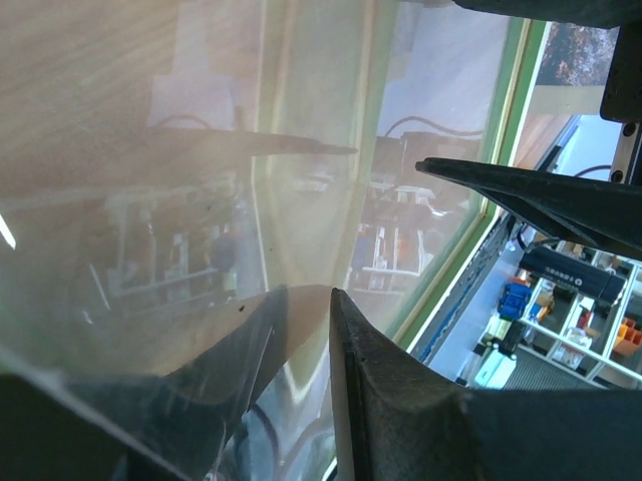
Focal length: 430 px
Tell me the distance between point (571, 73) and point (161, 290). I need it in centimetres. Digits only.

42.3

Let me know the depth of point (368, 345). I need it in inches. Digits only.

3.7

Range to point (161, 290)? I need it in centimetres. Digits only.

12.1

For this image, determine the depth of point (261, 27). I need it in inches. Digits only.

4.4

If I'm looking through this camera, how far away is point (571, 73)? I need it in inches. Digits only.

15.7

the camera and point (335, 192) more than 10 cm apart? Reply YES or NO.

YES

